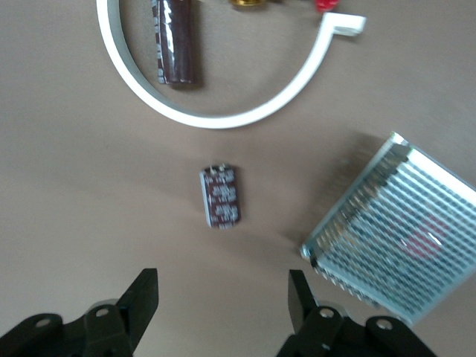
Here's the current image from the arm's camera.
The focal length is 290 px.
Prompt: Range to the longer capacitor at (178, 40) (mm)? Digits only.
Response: 197

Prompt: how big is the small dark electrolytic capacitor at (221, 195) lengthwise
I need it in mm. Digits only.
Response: 54

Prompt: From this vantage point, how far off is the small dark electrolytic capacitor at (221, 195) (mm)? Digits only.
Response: 233

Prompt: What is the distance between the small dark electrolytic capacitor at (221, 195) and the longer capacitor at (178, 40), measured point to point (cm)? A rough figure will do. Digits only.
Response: 12

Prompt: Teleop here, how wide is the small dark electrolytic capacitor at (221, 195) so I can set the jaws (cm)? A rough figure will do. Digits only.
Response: 3

